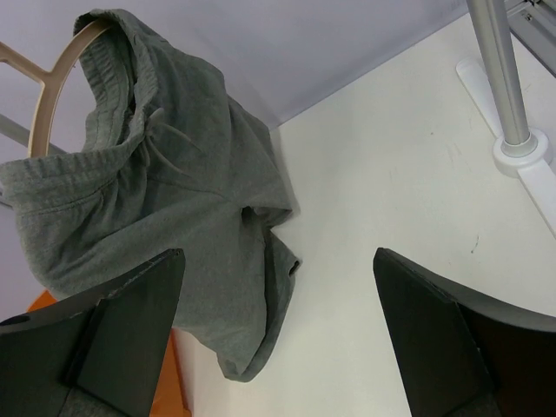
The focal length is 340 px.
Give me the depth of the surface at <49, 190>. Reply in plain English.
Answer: 28.9 centimetres.
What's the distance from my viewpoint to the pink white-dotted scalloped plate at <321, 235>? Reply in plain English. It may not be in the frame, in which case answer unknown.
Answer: unknown
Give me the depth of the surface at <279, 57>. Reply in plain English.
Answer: I'd say 64.4 centimetres.
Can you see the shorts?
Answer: Yes
